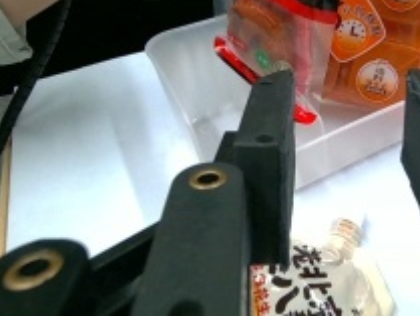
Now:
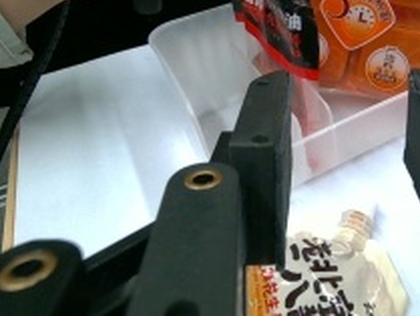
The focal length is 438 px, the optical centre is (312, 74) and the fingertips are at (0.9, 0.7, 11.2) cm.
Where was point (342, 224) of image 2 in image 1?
[332, 232]
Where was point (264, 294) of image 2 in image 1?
[255, 300]
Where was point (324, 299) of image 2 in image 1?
[314, 305]
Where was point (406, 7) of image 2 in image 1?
[397, 22]
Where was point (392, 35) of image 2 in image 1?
[382, 49]
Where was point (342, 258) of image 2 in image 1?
[331, 265]
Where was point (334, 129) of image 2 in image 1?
[326, 139]
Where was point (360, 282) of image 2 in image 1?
[348, 289]
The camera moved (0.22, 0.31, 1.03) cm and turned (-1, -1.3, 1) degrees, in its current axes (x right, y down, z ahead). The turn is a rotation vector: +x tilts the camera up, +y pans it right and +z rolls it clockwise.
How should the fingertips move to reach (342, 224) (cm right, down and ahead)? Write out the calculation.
Match in image 1: (332, 232)
Lens distortion: small
Corrected for the turn = (332, 232) rotated by (1, 1.3, -1) degrees = (344, 223)
Parallax in x = 344 − 342 = 2 px, too small to triangulate
Depth ≈ 27.9 cm
Right of the camera = (x − centre x) × depth ÷ focal length = (342 − 312) × 27.9 ÷ 438 = 1.9 cm
Down from the camera = (y − centre y) × depth ÷ focal length = (224 − 74) × 27.9 ÷ 438 = 9.6 cm
Offset = (right, down, depth) − fingertips = (1.9, 9.6, 27.9) − (0.9, 0.7, 11.2) = (1.0, 8.9, 16.7) cm
Would the fingertips close on that exact spot? no
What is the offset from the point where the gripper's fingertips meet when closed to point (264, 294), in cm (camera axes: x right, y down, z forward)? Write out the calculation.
Match in image 1: (255, 300)
Lens distortion: small
Corrected for the turn = (255, 300) rotated by (1, 1.3, -1) degrees = (269, 291)
Parallax in x = 269 − 264 = 5 px, too small to triangulate
Depth ≈ 24.2 cm
Right of the camera = (x − centre x) × depth ÷ focal length = (264 − 312) × 24.2 ÷ 438 = -2.7 cm
Down from the camera = (y − centre y) × depth ÷ focal length = (294 − 74) × 24.2 ÷ 438 = 12.2 cm
Offset = (right, down, depth) − fingertips = (-2.7, 12.2, 24.2) − (0.9, 0.7, 11.2) = (-3.6, 11.5, 13.0) cm
Would the fingertips close on that exact spot? no
